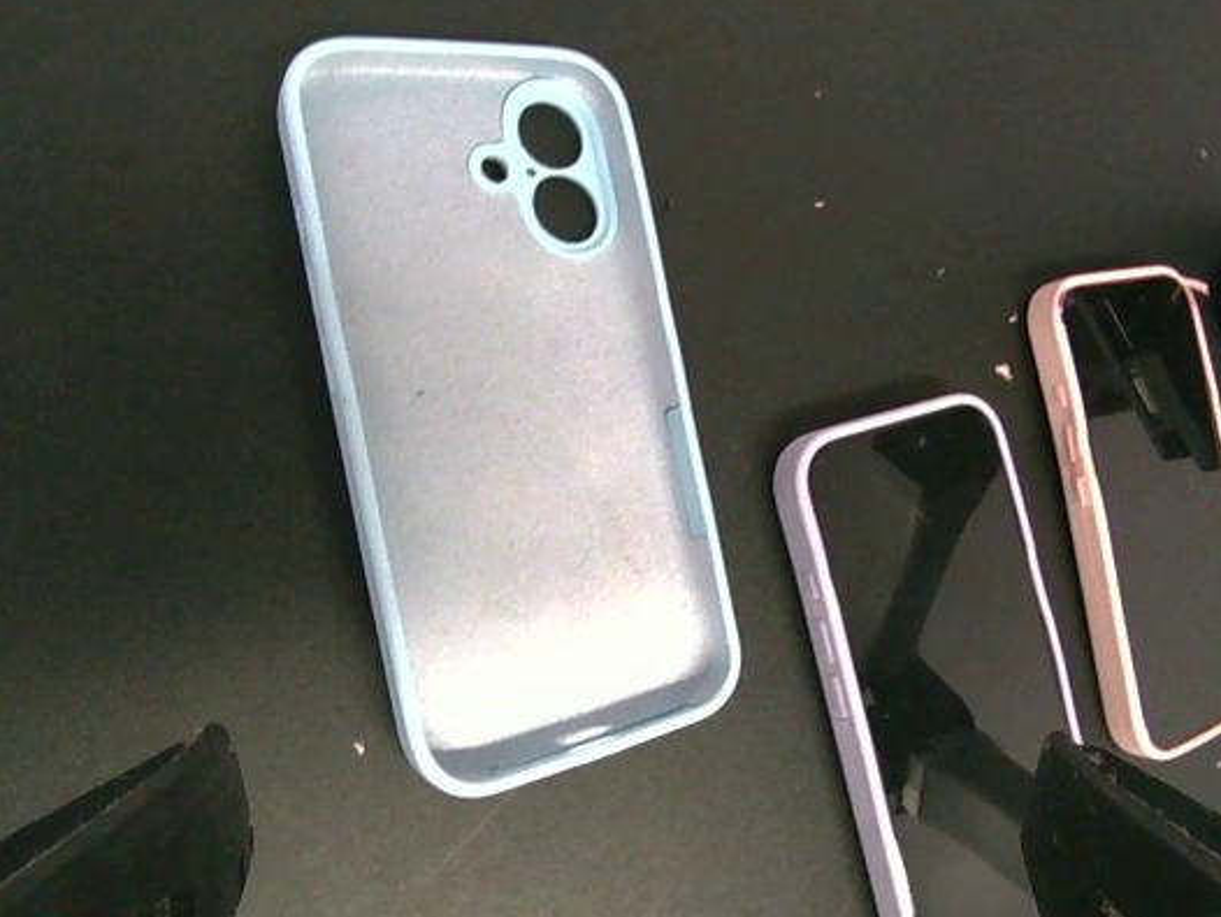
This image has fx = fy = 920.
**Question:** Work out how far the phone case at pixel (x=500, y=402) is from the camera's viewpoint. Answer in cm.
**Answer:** I'd estimate 19.5 cm.

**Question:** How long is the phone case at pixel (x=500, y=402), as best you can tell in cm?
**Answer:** My estimate is 15.2 cm.

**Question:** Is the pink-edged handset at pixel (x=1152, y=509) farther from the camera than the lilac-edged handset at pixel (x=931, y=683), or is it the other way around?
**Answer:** It would be the pink-edged handset.

